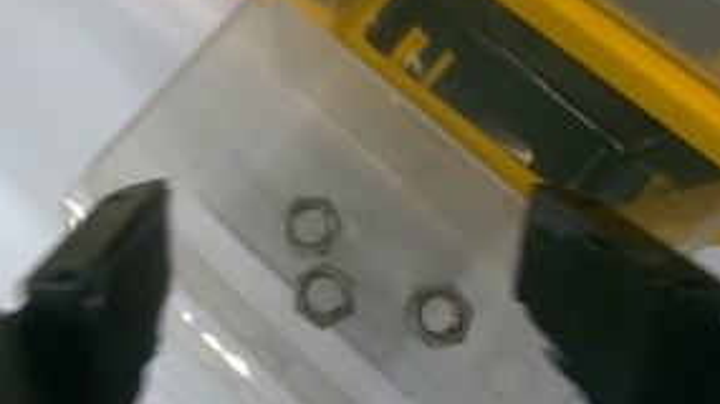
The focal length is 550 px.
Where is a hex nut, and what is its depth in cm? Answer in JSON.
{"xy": [440, 291], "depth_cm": 21.7}
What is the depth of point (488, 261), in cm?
22.4
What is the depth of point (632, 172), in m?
0.194
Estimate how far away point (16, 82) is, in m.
0.243
